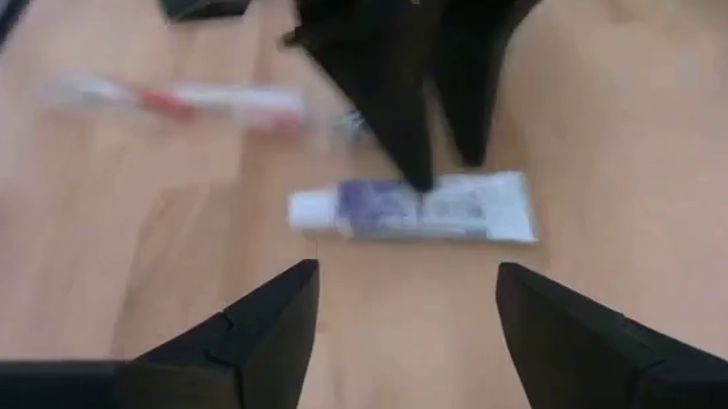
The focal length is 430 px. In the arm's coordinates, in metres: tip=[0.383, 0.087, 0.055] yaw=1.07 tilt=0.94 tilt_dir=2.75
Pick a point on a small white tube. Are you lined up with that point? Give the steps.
Small white tube: pixel (476, 207)
Going straight down, the gripper lands at: (428, 343)
Offset right in the picture ~ 0.024 m
Offset up in the picture ~ 0.056 m
Picture right, in the arm's axes = (cos(yaw), sin(yaw)) = (cos(1.07), sin(1.07)) = (0.480, 0.877)
Picture up, in the arm's axes = (-sin(yaw), cos(yaw)) = (-0.877, 0.480)
Move = offset right * picture right + offset up * picture up = 0.024 * (0.480, 0.877) + 0.056 * (-0.877, 0.480) = (-0.038, 0.048) m
Target = tip + move = (0.383, 0.087) + (-0.038, 0.048) = (0.345, 0.135) m
Length of the move = sqrt((-0.038)**2 + 0.048**2) = 0.061 m
Lined up (within 0.02 m)? 0.061 >= 0.02, so no
